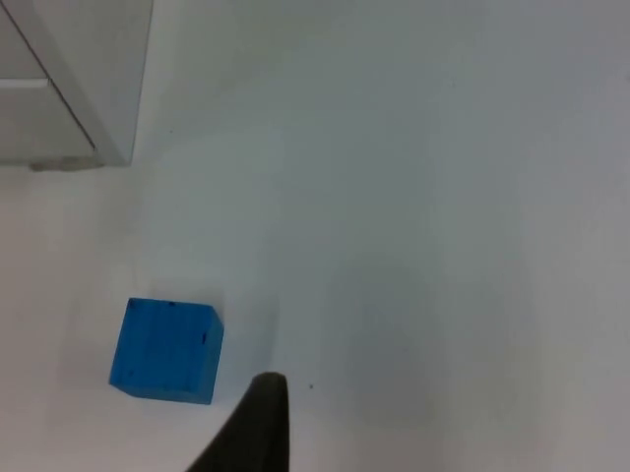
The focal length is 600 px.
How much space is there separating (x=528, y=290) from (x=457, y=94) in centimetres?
16.6

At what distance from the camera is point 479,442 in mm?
363

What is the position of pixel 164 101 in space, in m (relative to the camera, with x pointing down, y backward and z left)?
(-0.119, -0.473, 0.117)

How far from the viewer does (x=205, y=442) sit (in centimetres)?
36.7

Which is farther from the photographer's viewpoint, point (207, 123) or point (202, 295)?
point (207, 123)

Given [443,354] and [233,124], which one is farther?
[233,124]

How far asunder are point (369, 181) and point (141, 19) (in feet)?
0.741

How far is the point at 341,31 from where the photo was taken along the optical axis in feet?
1.633

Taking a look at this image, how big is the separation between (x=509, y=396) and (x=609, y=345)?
0.245 feet

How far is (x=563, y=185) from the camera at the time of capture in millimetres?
434

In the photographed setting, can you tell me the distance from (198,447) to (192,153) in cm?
21.3

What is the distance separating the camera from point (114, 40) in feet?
1.384

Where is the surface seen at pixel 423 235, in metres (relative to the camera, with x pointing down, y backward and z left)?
(-0.012, -0.420, -0.077)

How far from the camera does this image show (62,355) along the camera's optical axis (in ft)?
1.285

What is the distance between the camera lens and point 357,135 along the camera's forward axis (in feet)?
1.496

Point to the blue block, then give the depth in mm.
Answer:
(165, 352), 338 mm

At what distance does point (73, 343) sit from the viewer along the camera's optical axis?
395 mm
